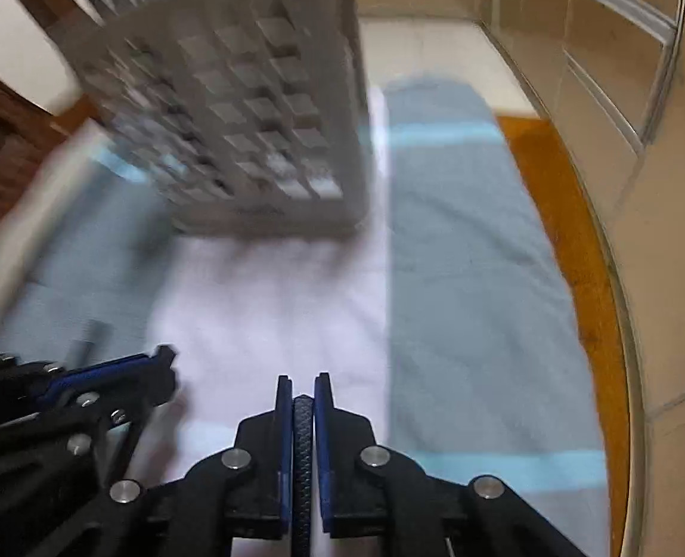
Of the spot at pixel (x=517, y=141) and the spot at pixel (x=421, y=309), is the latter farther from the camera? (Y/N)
N

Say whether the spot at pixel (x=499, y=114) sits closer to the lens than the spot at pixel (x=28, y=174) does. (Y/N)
N

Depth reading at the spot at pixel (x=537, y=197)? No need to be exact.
Around 20cm

